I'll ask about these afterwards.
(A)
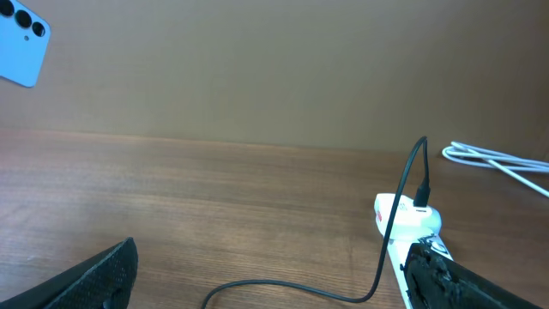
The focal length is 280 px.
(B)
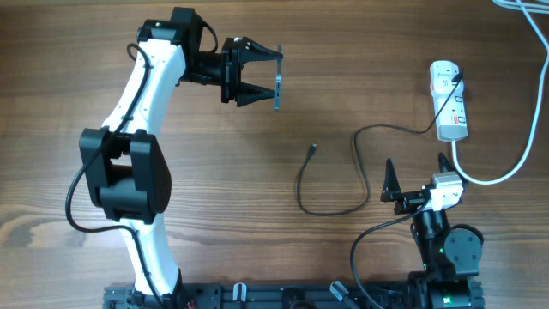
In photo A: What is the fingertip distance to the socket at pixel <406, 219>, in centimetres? My estimate: 28.4 cm.
